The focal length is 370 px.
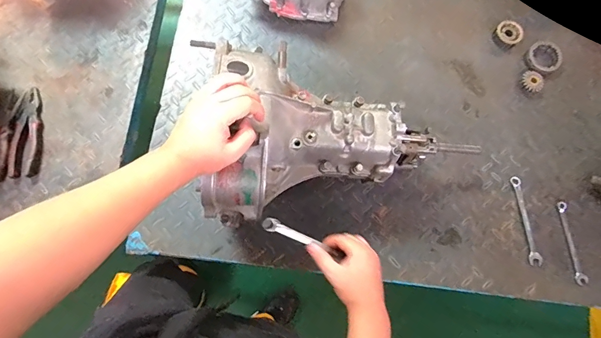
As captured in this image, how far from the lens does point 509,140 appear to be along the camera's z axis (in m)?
0.785

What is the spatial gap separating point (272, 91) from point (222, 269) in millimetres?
978

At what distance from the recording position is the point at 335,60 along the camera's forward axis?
0.838 m

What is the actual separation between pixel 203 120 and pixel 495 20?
2.482 feet

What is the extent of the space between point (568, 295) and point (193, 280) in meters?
1.004

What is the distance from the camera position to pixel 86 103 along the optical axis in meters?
0.790

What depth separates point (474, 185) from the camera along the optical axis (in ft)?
2.531

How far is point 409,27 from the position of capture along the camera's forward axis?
85.2cm

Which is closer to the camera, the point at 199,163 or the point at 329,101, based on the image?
the point at 199,163

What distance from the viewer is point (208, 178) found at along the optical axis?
18.91 inches

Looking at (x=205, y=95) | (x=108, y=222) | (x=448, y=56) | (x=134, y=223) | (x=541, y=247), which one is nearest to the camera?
(x=108, y=222)

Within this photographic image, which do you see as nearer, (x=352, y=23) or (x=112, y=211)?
(x=112, y=211)

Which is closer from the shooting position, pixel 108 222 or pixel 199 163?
pixel 108 222

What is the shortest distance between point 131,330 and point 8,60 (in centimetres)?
71.8

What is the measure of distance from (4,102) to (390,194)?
0.824 meters

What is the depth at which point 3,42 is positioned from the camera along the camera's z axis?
84.1 cm

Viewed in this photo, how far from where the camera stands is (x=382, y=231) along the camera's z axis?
73.8cm

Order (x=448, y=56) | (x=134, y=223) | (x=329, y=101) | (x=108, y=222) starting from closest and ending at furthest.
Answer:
1. (x=108, y=222)
2. (x=134, y=223)
3. (x=329, y=101)
4. (x=448, y=56)

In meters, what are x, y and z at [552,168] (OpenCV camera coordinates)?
(0.521, -0.001, 0.772)

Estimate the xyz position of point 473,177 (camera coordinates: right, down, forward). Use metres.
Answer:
(0.358, 0.018, 0.774)

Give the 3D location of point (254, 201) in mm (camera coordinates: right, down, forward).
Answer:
(-63, 45, 508)

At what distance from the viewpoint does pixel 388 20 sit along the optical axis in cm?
86.1

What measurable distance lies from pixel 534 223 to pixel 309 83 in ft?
1.775
